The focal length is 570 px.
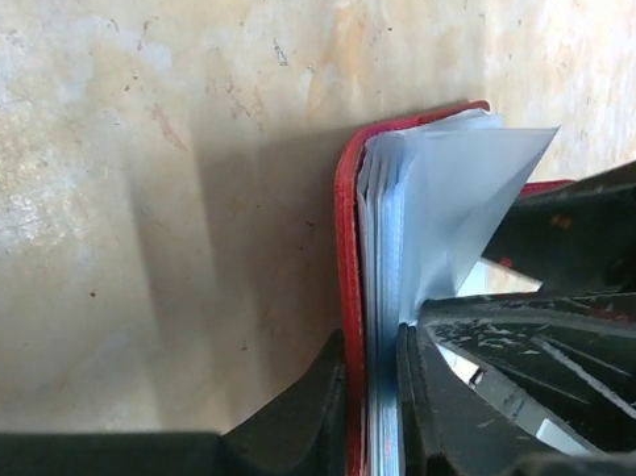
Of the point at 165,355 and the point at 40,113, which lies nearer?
the point at 40,113

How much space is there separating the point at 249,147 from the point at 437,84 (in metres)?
0.10

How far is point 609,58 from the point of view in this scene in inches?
16.44

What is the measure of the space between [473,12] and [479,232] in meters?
0.10

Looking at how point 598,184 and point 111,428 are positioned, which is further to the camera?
point 598,184

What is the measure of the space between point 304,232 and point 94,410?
0.07 meters

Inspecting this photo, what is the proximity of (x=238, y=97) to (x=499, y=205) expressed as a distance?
94 millimetres

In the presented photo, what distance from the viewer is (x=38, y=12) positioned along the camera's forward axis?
0.334 feet

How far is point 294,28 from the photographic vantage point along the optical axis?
0.15 meters

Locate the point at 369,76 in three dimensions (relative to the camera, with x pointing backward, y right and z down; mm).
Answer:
(-178, 16, -50)

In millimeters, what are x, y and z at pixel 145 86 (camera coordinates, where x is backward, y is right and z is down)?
(-119, -34, -30)

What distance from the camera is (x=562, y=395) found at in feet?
0.57

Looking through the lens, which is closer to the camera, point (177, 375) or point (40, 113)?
point (40, 113)

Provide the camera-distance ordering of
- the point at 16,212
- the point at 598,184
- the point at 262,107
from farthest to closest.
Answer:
1. the point at 598,184
2. the point at 262,107
3. the point at 16,212

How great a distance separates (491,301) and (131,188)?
0.10 m

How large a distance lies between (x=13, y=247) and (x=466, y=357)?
129 mm

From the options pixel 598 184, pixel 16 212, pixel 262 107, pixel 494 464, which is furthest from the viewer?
pixel 598 184

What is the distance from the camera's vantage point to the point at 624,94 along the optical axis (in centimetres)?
48.6

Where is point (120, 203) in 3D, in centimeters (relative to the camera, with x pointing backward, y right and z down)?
(-11.9, -3.9, -0.7)

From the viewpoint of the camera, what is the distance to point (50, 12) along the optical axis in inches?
4.07

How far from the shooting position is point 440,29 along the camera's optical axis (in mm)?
208

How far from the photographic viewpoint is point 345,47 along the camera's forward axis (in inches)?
6.58

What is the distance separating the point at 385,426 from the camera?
14.0cm
